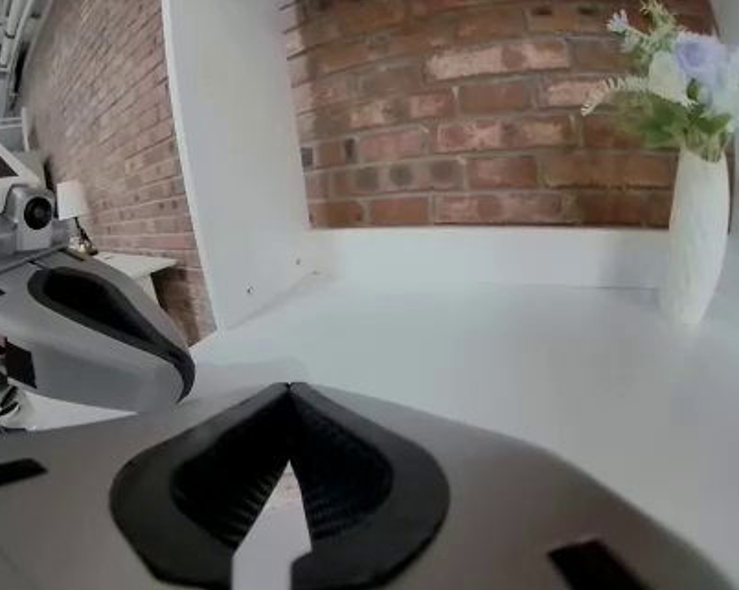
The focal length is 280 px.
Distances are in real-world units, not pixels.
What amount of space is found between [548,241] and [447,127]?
233mm

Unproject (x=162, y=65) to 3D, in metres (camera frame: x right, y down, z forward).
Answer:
(-0.557, -0.656, 0.479)

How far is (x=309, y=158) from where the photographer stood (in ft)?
1.647

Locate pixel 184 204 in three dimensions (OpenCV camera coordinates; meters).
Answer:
(-0.533, -0.257, 0.663)

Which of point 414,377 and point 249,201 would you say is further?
point 249,201

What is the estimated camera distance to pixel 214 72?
23.3 cm

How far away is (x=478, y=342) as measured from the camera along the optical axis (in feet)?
0.983

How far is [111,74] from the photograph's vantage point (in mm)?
530

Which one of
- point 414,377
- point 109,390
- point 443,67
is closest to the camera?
point 109,390

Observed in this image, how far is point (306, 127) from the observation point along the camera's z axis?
18.69 inches

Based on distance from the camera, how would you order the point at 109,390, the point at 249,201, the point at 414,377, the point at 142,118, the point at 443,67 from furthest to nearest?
the point at 142,118 > the point at 443,67 > the point at 249,201 > the point at 414,377 > the point at 109,390

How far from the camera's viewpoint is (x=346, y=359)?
0.284 metres

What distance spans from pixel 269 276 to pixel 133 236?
0.903 m

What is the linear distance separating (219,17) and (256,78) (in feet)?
0.332

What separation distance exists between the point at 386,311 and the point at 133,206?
102.6 centimetres

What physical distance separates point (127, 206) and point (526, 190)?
1238 millimetres

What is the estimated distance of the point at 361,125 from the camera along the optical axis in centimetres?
45.0

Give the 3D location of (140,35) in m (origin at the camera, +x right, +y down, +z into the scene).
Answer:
(-0.673, -0.815, 0.443)

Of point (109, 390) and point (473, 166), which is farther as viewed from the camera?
point (473, 166)

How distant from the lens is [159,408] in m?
0.093

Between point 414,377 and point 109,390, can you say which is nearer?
point 109,390

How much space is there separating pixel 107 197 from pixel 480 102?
4.491ft

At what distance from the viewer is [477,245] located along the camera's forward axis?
414mm
